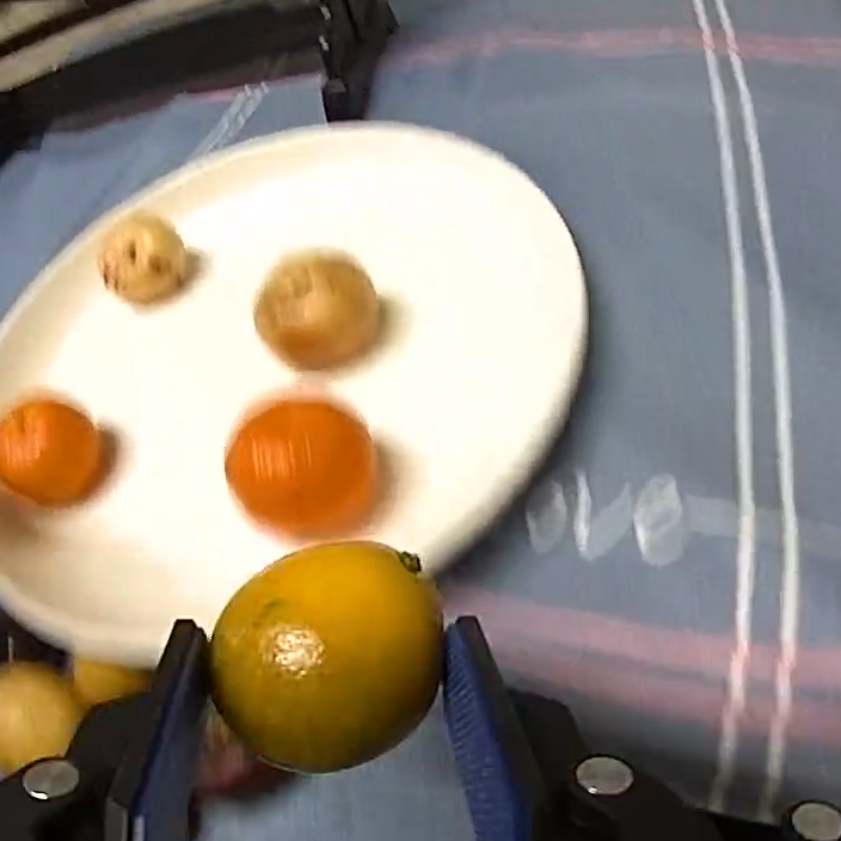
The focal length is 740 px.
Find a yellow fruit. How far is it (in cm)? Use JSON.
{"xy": [324, 656], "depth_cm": 10.4}
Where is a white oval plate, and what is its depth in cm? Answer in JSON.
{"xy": [462, 392], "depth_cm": 24.6}
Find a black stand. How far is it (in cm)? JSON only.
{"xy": [343, 31], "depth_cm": 39.3}
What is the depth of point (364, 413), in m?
0.26
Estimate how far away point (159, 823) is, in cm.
7.5
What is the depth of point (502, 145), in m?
0.32
